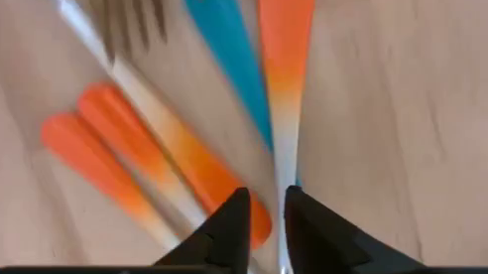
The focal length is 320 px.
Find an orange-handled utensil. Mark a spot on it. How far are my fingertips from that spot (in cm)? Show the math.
Where the fingertips would meet: at (271, 198), depth ~ 10.9 cm
Orange-handled utensil: at (68, 136), depth ~ 11.9 cm
Ahead = object depth - fingertip depth = 11.9 - 10.9 = 1.0 cm
Right of the fingertips ~ -7.4 cm
Down from the fingertips ~ -2.1 cm
Distance = sqrt(ahead**2 + right**2 + down**2) = sqrt(1.0**2 + (-7.4)**2 + (-2.1)**2) = 7.8 cm
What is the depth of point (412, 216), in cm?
12.7
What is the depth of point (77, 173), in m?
0.124
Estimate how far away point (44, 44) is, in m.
0.115
